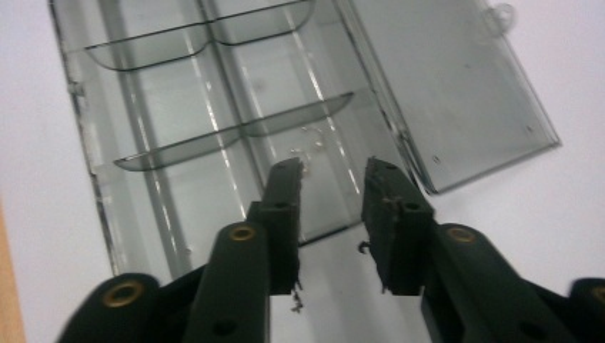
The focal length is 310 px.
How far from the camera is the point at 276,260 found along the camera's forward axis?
2.99 inches

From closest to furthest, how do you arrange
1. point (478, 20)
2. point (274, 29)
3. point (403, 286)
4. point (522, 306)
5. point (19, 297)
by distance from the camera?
point (522, 306)
point (403, 286)
point (19, 297)
point (274, 29)
point (478, 20)

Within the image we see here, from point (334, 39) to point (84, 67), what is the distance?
14.0 centimetres

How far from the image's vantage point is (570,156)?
19.6cm

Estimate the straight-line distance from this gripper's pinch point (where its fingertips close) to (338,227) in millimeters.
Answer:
61

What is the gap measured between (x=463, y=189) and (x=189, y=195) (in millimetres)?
155

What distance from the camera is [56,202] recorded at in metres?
0.153

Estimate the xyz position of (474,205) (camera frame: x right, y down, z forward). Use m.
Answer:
(0.101, 0.020, 0.181)

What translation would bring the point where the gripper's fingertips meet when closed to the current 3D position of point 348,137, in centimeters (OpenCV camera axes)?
(1.8, -2.5, 6.4)

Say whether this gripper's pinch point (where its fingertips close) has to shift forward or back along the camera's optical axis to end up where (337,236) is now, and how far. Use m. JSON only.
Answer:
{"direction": "forward", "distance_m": 0.054}

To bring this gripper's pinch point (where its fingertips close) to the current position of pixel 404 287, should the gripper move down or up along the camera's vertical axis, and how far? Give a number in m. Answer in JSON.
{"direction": "down", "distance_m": 0.023}

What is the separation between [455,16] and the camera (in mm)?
208

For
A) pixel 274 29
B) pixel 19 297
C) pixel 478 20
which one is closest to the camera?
pixel 19 297

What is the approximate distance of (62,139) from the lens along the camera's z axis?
160 millimetres

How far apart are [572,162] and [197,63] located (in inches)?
9.41

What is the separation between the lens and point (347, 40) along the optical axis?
0.598ft

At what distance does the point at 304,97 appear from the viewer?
18.0 cm

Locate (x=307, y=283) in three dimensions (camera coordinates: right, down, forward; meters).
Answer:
(0.003, 0.058, 0.160)

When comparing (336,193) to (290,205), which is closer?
(290,205)

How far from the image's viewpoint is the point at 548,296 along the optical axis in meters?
0.061

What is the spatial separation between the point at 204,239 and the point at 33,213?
0.083m

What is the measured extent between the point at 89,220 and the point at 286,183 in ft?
0.399

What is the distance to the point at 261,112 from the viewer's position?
0.175 m

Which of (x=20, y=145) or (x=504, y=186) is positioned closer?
(x=20, y=145)

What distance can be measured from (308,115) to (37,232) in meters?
0.147

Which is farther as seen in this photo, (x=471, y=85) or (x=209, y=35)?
(x=471, y=85)

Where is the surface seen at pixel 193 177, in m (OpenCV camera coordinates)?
(-0.057, 0.004, 0.162)
